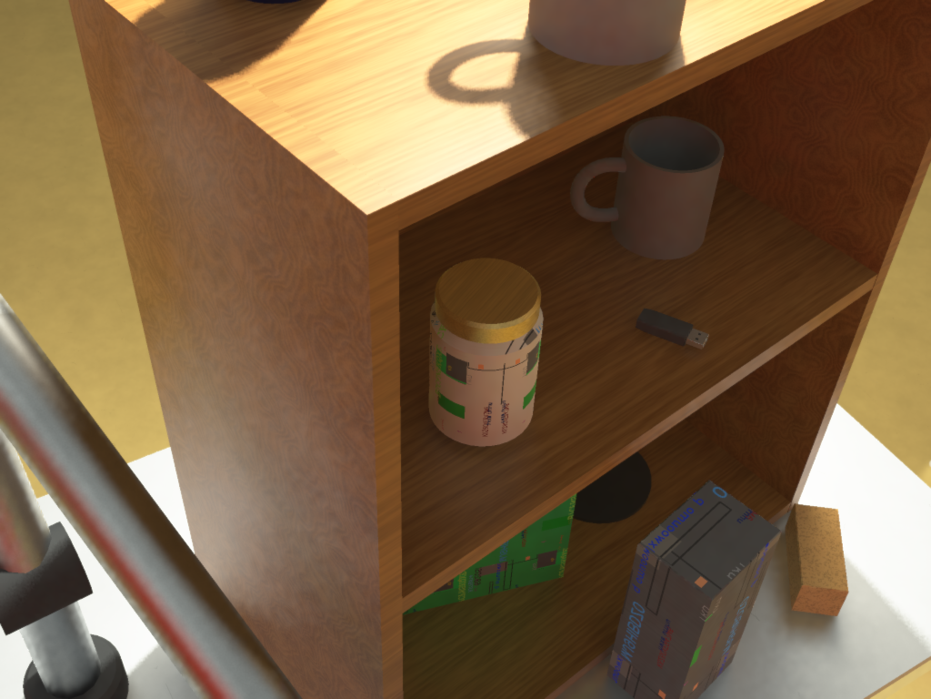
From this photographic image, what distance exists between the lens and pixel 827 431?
1.086m

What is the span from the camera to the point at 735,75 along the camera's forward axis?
0.840 meters

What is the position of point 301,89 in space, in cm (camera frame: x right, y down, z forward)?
(-6.9, -10.9, 47.6)

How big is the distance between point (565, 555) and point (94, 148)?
2.212 m

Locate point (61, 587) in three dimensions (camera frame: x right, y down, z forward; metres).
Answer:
(-0.263, 0.155, 0.739)

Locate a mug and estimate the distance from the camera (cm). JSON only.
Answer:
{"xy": [656, 195], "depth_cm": 78.4}

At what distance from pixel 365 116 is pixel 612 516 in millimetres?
596

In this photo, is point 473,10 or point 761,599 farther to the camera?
point 761,599

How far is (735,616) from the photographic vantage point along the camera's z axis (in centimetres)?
82.3

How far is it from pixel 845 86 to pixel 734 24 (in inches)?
10.89

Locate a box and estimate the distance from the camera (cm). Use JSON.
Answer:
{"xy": [691, 596], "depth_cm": 75.5}

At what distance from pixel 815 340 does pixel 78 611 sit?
23.13 inches

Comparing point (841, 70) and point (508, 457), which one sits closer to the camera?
point (508, 457)

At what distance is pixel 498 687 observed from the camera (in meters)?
0.867

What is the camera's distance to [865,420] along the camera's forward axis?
2223mm

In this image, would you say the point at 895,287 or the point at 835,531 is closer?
the point at 835,531

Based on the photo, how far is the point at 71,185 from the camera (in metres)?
2.674

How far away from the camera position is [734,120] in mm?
860

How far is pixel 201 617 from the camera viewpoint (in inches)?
22.88
